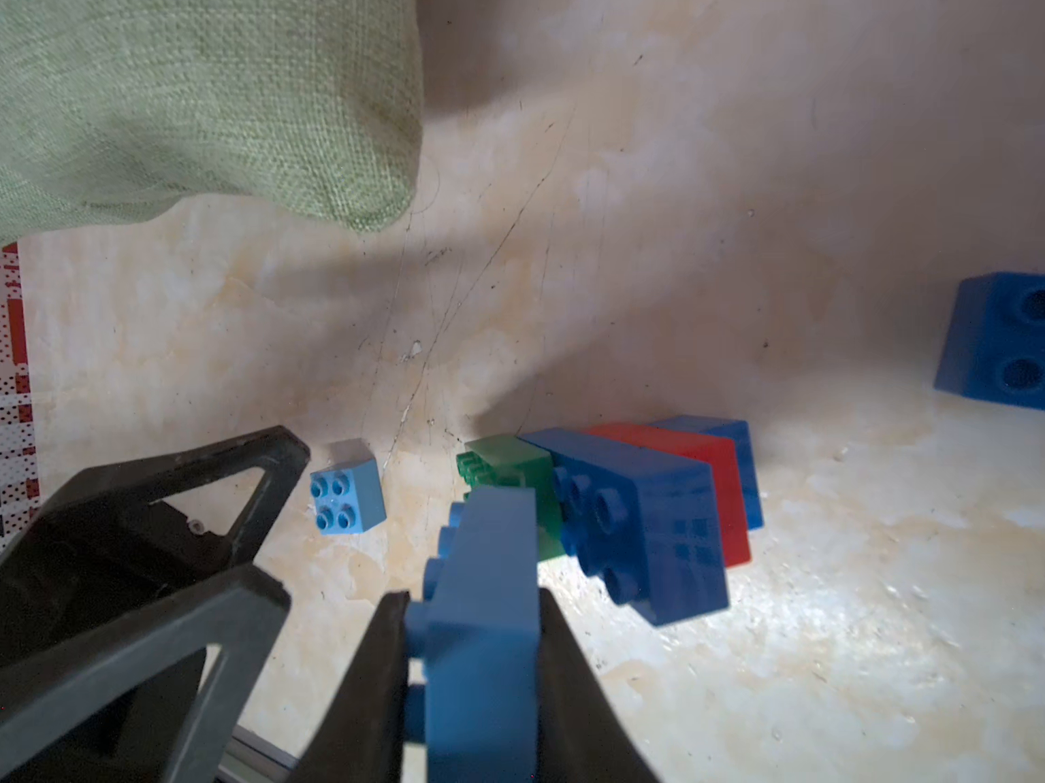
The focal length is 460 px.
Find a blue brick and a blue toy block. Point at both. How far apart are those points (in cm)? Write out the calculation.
Blue brick: at (484, 673), depth: about 7.3 cm
Blue toy block: at (640, 524), depth: about 11.1 cm
Difference across the image: about 4.1 cm
Depth difference = 11.1 - 7.3 = 3.8 cm
Total distance = sqrt(difference across the image^2 + depth difference^2) = sqrt(4.1^2 + 3.8^2) = 5.6 cm
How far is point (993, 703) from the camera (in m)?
0.14
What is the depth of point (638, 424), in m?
0.18
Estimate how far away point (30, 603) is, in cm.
13.0
